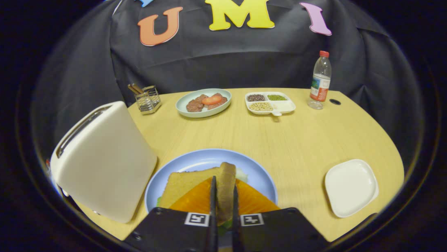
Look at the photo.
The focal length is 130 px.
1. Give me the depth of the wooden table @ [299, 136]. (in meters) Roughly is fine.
0.28 m
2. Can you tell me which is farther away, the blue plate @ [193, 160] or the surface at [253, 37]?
The surface at [253, 37]
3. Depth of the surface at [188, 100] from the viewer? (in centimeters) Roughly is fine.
51 cm
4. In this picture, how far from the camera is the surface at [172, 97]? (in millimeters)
588 mm
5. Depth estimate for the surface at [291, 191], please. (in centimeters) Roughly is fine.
17 cm
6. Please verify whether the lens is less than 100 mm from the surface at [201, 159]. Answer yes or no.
No
